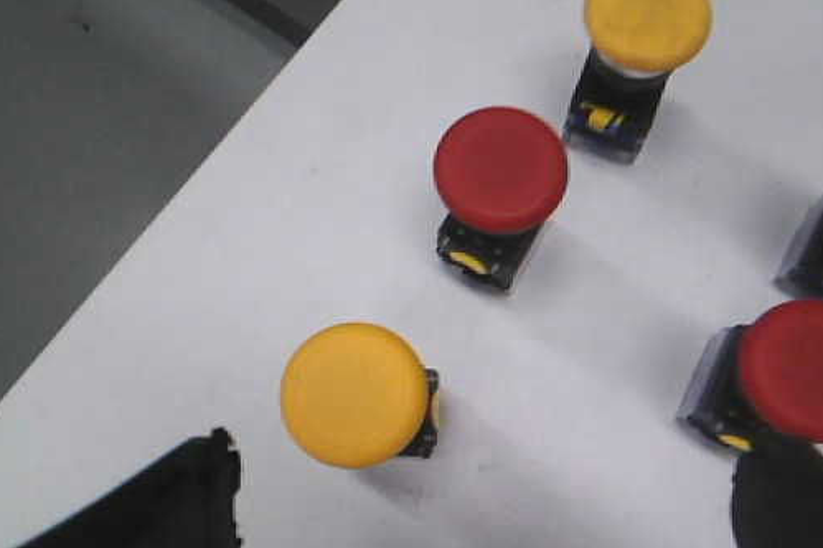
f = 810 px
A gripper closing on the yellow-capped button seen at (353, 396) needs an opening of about 4 cm.
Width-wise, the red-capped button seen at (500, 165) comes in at 4 cm.
